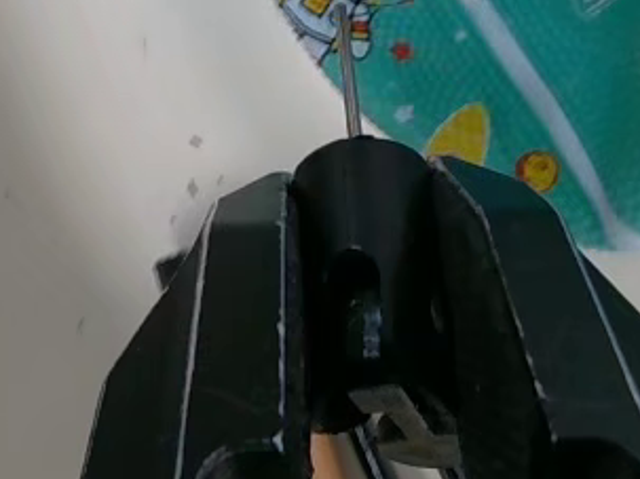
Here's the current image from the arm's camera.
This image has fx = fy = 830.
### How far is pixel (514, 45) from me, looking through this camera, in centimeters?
Approximately 17.7 cm.

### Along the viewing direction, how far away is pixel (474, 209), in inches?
Roughly 3.1 in.

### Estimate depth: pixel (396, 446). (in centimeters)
The camera is 9.2 cm from pixel (396, 446).

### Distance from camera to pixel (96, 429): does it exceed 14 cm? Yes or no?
no

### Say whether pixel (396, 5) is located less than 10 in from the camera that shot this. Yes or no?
yes

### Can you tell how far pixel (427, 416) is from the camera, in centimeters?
Pixel (427, 416) sits about 8.4 cm away.

